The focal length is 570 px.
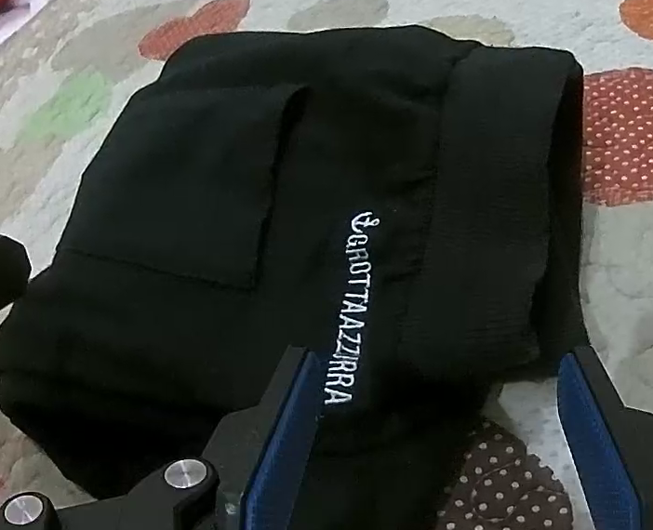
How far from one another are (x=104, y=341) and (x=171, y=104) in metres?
0.105

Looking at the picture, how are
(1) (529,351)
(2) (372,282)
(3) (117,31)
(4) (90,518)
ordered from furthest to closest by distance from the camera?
(3) (117,31) → (2) (372,282) → (1) (529,351) → (4) (90,518)

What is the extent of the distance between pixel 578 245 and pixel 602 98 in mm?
96

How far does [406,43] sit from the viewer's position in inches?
7.58

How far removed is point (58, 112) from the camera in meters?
0.384

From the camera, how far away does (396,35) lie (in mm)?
197

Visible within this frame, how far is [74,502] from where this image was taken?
0.192m

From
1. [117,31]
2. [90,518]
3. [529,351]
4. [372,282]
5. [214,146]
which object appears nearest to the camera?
[90,518]

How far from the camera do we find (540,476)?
0.152 meters

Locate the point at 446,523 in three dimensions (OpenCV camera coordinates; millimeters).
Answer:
(32, 76, 152)

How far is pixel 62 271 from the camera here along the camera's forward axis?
0.649ft

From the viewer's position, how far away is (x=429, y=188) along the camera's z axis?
175 millimetres

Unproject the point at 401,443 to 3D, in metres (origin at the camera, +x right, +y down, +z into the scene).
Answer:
(0.020, 0.051, 0.156)

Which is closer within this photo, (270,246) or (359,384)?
(359,384)

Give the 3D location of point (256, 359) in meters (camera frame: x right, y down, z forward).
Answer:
(-0.022, 0.030, 0.178)

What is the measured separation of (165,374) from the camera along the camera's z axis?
6.93 inches

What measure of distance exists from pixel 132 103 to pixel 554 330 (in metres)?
0.203

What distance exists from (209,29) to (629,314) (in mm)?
341

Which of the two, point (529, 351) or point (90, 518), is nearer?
point (90, 518)

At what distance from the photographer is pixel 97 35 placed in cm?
45.3

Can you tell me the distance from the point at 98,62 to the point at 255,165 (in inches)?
11.55

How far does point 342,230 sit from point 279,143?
0.138 feet

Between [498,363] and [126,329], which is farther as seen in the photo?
[126,329]
